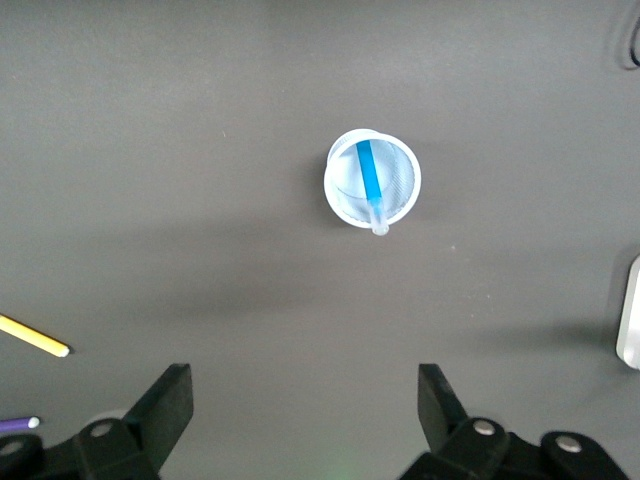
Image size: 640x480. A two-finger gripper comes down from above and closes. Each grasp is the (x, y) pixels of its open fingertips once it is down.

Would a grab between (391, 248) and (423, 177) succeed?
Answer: No

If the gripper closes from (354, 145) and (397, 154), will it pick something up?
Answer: No

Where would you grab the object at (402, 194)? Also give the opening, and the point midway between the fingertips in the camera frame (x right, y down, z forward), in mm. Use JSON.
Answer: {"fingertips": [[331, 139], [419, 160]], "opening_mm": 90, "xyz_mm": [53, -90, 383]}

